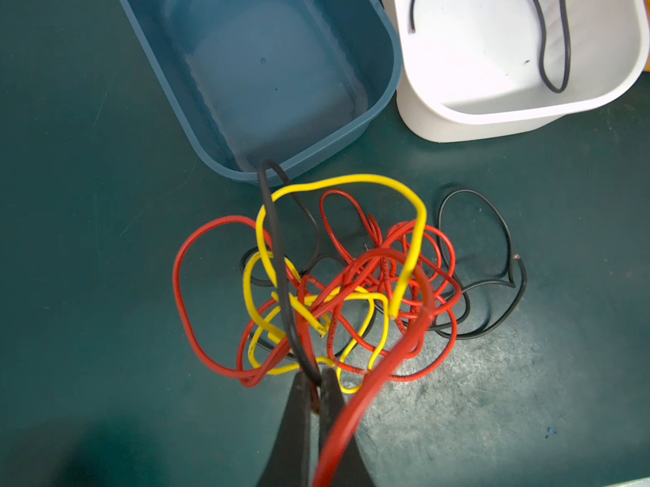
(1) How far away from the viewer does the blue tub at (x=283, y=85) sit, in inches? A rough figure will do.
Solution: 10 in
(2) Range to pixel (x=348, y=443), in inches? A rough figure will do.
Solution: 3 in
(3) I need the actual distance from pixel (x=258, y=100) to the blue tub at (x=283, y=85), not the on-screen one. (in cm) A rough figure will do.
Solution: 3 cm
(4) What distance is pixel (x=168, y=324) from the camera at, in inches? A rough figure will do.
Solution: 10 in
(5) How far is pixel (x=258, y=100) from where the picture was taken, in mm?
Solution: 255 mm
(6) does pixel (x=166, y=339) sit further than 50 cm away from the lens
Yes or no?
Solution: no
